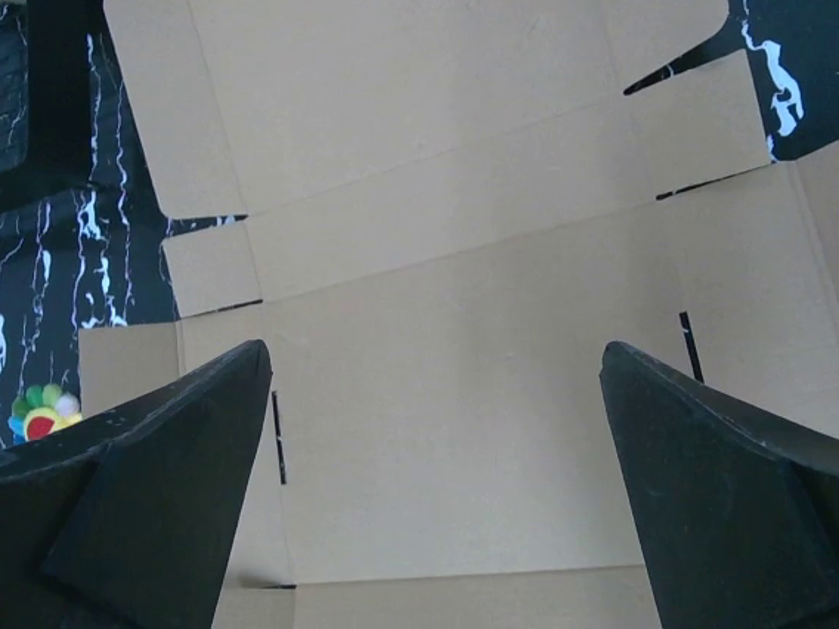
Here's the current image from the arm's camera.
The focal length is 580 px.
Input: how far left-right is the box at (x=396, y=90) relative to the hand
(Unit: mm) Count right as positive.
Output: -25
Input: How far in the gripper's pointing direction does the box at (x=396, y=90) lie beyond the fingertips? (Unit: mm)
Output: 253
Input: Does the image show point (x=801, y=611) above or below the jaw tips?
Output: below
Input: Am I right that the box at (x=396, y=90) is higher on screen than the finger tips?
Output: yes
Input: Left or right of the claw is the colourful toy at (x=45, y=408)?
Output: left
